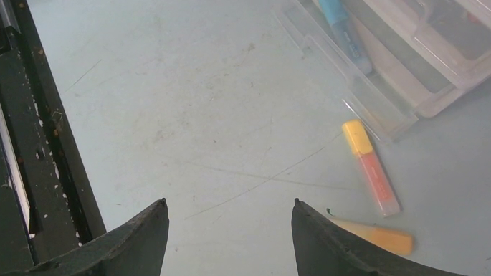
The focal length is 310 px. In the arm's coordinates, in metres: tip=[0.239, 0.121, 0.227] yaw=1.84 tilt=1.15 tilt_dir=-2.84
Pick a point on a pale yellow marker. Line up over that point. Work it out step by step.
Pale yellow marker: at (391, 239)
Where the gripper would land: (246, 234)
Error right in the picture ≈ 0.155 m
Error up in the picture ≈ -0.009 m
Picture right, in the arm's axes = (cos(yaw), sin(yaw)) = (cos(1.84), sin(1.84)) = (-0.266, 0.964)
Picture up, in the arm's axes = (-sin(yaw), cos(yaw)) = (-0.964, -0.266)
Move = error right × picture right + error up × picture up = 0.155 × (-0.266, 0.964) + (-0.009) × (-0.964, -0.266) = (-0.033, 0.152) m
New position = tip + move = (0.239, 0.121) + (-0.033, 0.152) = (0.206, 0.273) m
Length of the move = √((-0.033)² + 0.152²) = 0.156 m
Lined up before the move (within 0.02 m)? 0.156 ≥ 0.02, so no
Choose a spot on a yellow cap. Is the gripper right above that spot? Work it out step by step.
Yellow cap: at (353, 129)
Where the gripper would land: (246, 234)
Error right in the picture ≈ 0.128 m
Error up in the picture ≈ 0.119 m
Picture right, in the arm's axes = (cos(yaw), sin(yaw)) = (cos(1.84), sin(1.84)) = (-0.266, 0.964)
Picture up, in the arm's axes = (-sin(yaw), cos(yaw)) = (-0.964, -0.266)
Move = error right × picture right + error up × picture up = 0.128 × (-0.266, 0.964) + 0.119 × (-0.964, -0.266) = (-0.149, 0.092) m
New position = tip + move = (0.239, 0.121) + (-0.149, 0.092) = (0.090, 0.213) m
Length of the move = √((-0.149)² + 0.092²) = 0.175 m
Lined up (within 0.02 m)? 0.175 ≥ 0.02, so no
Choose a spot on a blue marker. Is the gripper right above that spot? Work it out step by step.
Blue marker: at (347, 39)
Where the gripper would land: (246, 234)
Error right in the picture ≈ 0.131 m
Error up in the picture ≈ 0.239 m
Picture right, in the arm's axes = (cos(yaw), sin(yaw)) = (cos(1.84), sin(1.84)) = (-0.266, 0.964)
Picture up, in the arm's axes = (-sin(yaw), cos(yaw)) = (-0.964, -0.266)
Move = error right × picture right + error up × picture up = 0.131 × (-0.266, 0.964) + 0.239 × (-0.964, -0.266) = (-0.265, 0.063) m
New position = tip + move = (0.239, 0.121) + (-0.265, 0.063) = (-0.026, 0.184) m
Length of the move = √((-0.265)² + 0.063²) = 0.272 m
Lined up (within 0.02 m)? 0.272 ≥ 0.02, so no
